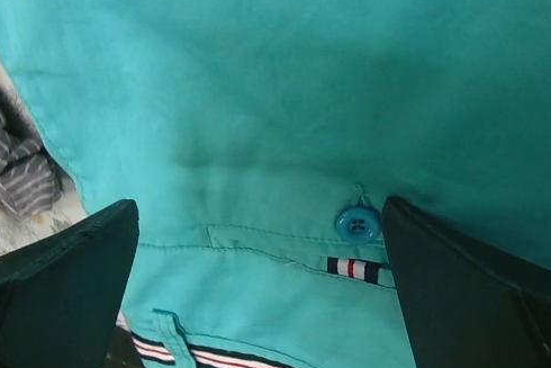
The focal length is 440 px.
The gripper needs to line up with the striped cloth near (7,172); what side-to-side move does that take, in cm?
Left 15.2cm.
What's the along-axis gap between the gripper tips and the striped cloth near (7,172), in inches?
About 3.0in.
